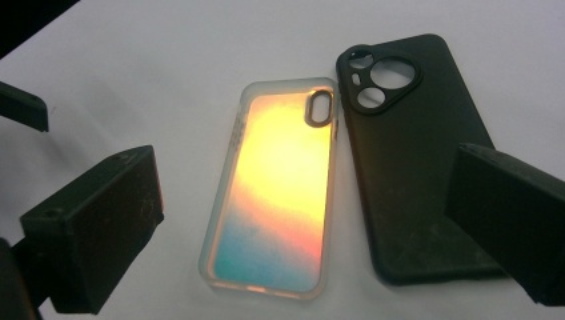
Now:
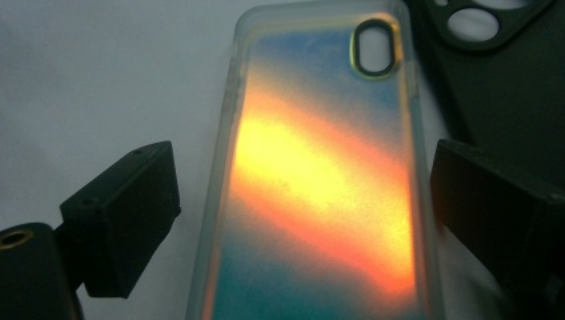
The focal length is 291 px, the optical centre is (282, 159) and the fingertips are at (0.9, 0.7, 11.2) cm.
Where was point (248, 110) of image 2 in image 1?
[246, 142]
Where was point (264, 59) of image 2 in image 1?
[257, 112]
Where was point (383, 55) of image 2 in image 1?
[325, 112]
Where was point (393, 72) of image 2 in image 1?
[328, 123]
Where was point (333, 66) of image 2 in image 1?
[296, 118]
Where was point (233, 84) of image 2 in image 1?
[237, 128]
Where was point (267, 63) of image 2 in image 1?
[259, 115]
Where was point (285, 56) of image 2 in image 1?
[270, 111]
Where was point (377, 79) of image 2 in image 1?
[319, 127]
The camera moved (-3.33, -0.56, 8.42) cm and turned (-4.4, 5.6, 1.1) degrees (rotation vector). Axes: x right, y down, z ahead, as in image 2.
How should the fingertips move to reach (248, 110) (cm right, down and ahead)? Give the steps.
In image 1: (246, 142)
Lens distortion: small
Without the rotation = (246, 142) rotated by (4.4, -5.6, -1.1) degrees = (216, 120)
Parallax in x = 216 - 248 = -32 px
Pixels from centre = 216 - 282 = -66 px
Depth = (focal length * move right - pixels from centre * move ahead) / parallax = (291 * (-3.33) - (-66) * 8.42) / (-32) = (-969.03 - (-555.72)) / (-32) = -413.31 / (-32) = 12.9 cm
Right of the camera = (x - centre x) * depth / focal length = (248 - 282) * 12.9 / 291 = -1.5 cm
Down from the camera = (y - centre y) * depth / focal length = (110 - 159) * 12.9 / 291 = -2.2 cm
From the fingertips = (right, down, depth) - fingertips = (-1.5, -2.2, 12.9) - (0.9, 0.7, 11.2) = (-2.4, -2.9, 1.7) cm
Is that point where the fingertips would close? no
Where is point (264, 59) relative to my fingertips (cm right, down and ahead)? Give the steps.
In image 1: (257, 112)
Lens distortion: small
Without the rotation = (257, 112) rotated by (4.4, -5.6, -1.1) degrees = (226, 89)
Parallax in x = 226 - 264 = -38 px
Pixels from centre = 226 - 282 = -56 px
Depth = (focal length * move right - pixels from centre * move ahead) / parallax = (291 * (-3.33) - (-56) * 8.42) / (-38) = (-969.03 - (-471.52)) / (-38) = -497.51 / (-38) = 13.1 cm
Right of the camera = (x - centre x) * depth / focal length = (264 - 282) * 13.1 / 291 = -0.8 cm
Down from the camera = (y - centre y) * depth / focal length = (59 - 159) * 13.1 / 291 = -4.5 cm
From the fingertips = (right, down, depth) - fingertips = (-0.8, -4.5, 13.1) - (0.9, 0.7, 11.2) = (-1.7, -5.2, 1.9) cm
Is that point where the fingertips would close? no
